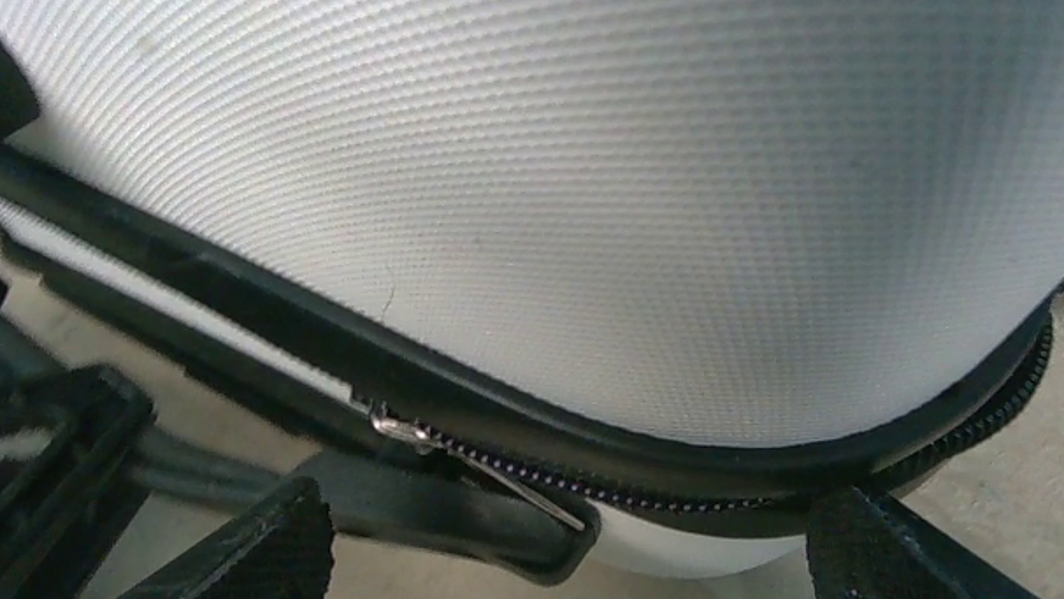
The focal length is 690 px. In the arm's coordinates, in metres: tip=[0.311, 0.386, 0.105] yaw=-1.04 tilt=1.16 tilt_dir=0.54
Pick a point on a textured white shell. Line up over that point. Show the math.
Textured white shell: pixel (610, 122)
Where the gripper would land: (567, 509)
Offset right in the picture ≈ 0.005 m
Offset up in the picture ≈ 0.013 m
Picture right, in the arm's axes = (cos(yaw), sin(yaw)) = (cos(-1.04), sin(-1.04)) = (0.506, -0.862)
Picture up, in the arm's axes = (-sin(yaw), cos(yaw)) = (0.862, 0.506)
Move = offset right * picture right + offset up * picture up = 0.005 * (0.506, -0.862) + 0.013 * (0.862, 0.506) = (0.014, 0.002) m
New position = tip + move = (0.311, 0.386) + (0.014, 0.002) = (0.325, 0.388) m
Length of the move = sqrt(0.014^2 + 0.002^2) = 0.014 m
Lined up already (within 0.02 m)? 0.014 < 0.02, so yes
